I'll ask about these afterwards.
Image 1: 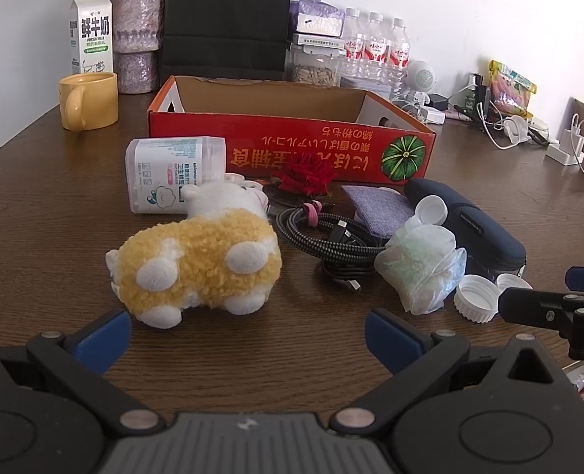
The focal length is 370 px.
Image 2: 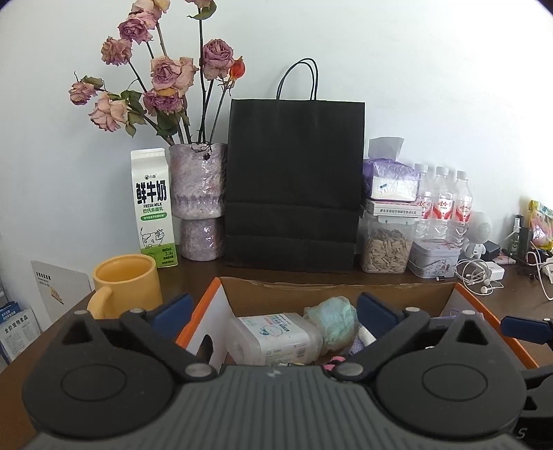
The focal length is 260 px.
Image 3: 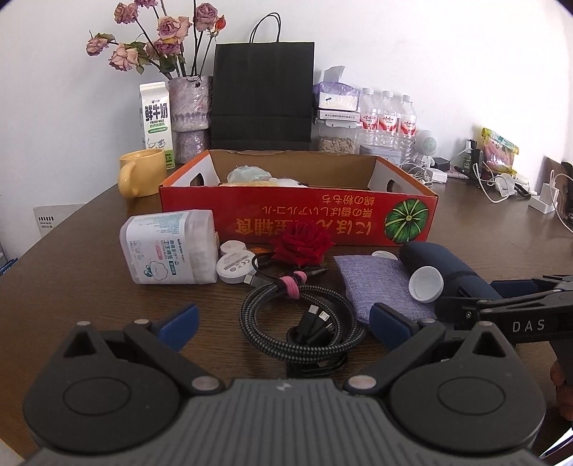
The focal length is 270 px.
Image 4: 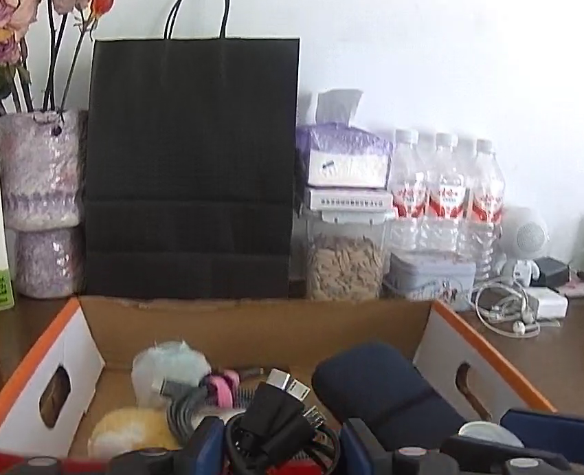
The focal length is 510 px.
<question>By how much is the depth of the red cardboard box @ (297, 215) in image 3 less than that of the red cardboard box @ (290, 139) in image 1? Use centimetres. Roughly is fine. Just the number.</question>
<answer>9</answer>
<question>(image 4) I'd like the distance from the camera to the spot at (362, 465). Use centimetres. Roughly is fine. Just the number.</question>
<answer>11</answer>
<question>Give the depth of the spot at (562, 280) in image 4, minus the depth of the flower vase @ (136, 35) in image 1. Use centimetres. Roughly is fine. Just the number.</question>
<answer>13</answer>
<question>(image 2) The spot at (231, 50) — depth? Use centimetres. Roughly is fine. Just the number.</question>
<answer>34</answer>
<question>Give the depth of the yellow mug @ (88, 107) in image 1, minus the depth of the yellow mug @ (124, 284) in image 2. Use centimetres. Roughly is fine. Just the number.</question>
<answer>19</answer>
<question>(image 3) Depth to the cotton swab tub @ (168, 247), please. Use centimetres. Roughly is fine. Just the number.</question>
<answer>21</answer>
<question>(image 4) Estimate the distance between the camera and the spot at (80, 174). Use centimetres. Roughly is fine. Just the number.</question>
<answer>60</answer>
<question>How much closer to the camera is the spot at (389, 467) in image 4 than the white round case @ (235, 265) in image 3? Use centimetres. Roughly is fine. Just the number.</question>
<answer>15</answer>
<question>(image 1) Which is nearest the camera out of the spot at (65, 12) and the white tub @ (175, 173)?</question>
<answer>white tub @ (175, 173)</answer>
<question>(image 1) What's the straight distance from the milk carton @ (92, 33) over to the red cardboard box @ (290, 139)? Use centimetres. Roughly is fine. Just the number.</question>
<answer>50</answer>
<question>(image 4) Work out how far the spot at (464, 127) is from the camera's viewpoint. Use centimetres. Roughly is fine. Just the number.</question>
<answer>73</answer>
